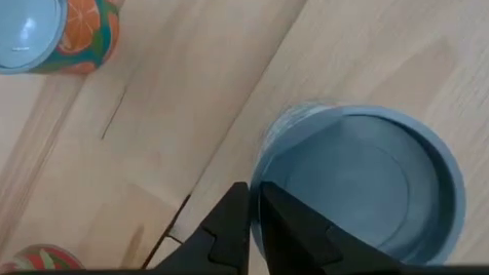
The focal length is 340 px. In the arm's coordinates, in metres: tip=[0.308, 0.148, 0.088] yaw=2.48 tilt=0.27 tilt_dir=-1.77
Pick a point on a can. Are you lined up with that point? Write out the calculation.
Can: at (361, 188)
Where the gripper would land: (261, 153)
Gap right in the image ≈ 0.035 m
Gap up in the image ≈ 0.003 m
Image right, in the arm's axes = (cos(yaw), sin(yaw)) = (cos(2.48), sin(2.48)) = (-0.789, 0.614)
Image up, in the arm's axes = (-sin(yaw), cos(yaw)) = (-0.614, -0.789)
Move = gap right * image right + gap up * image up = 0.035 * (-0.789, 0.614) + 0.003 * (-0.614, -0.789) = (-0.029, 0.019) m
Target = tip + move = (0.308, 0.148) + (-0.029, 0.019) = (0.279, 0.167) m
Distance to move = sqrt((-0.029)^2 + 0.019^2) = 0.035 m
Lined up (within 0.02 m)? 0.035 >= 0.02, so no
